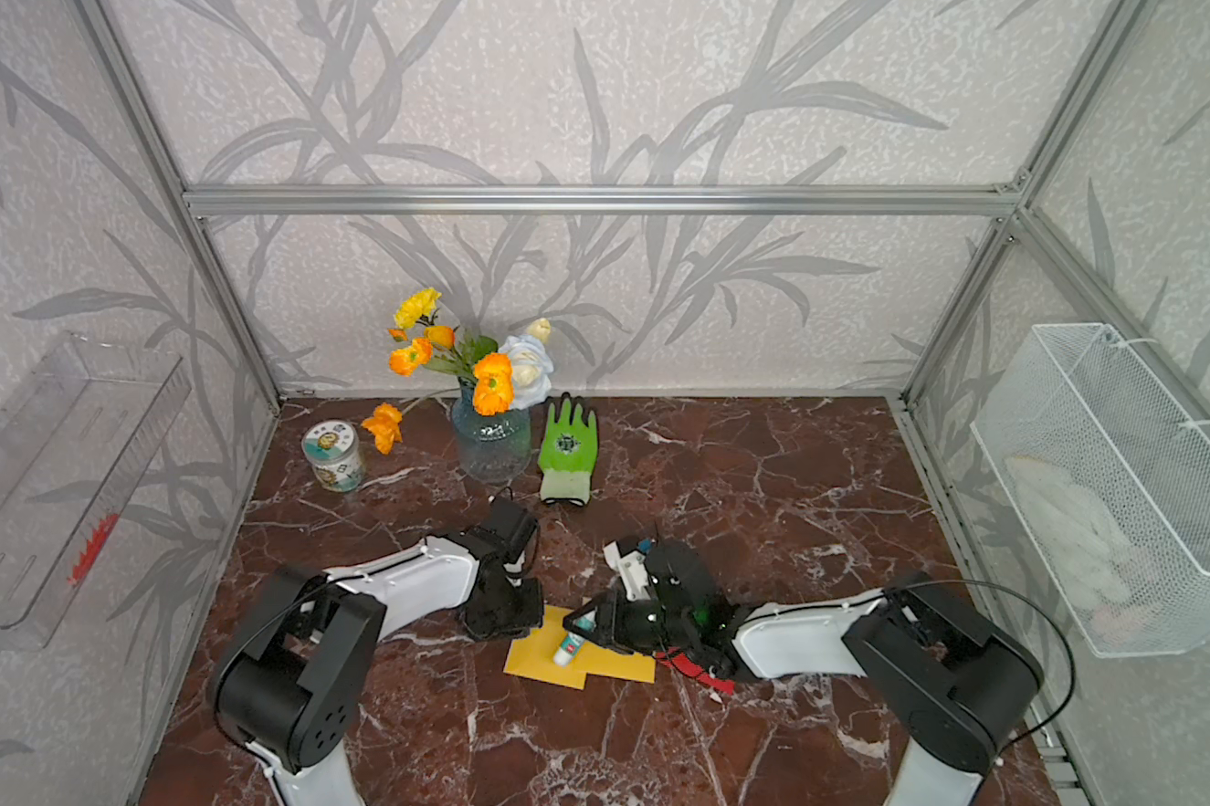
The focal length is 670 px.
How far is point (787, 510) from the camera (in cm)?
107.4
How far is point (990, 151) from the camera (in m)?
0.934
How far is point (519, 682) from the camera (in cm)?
89.3
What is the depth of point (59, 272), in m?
0.763
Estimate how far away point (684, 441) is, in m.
1.164
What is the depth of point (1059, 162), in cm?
90.3
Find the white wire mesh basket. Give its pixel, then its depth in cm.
(1143, 554), 76.8 cm
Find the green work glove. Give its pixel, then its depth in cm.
(567, 455), 113.7 cm
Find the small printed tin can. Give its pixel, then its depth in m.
(335, 455), 1.050 m
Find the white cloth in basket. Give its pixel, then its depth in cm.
(1088, 552), 77.0 cm
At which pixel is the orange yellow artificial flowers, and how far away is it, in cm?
(514, 373), 79.8 cm
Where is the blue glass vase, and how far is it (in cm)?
(494, 450), 111.2 cm
